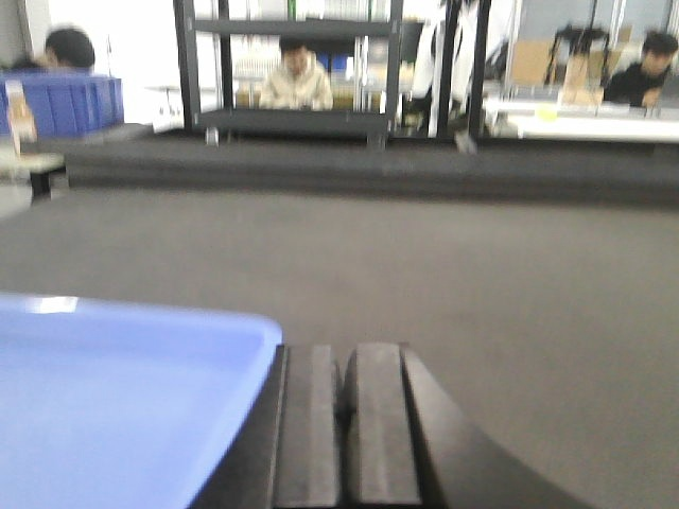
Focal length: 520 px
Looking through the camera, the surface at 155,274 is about 64.1 cm away.
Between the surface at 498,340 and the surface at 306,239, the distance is 34.2 cm.
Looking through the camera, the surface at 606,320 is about 54.1 cm away.
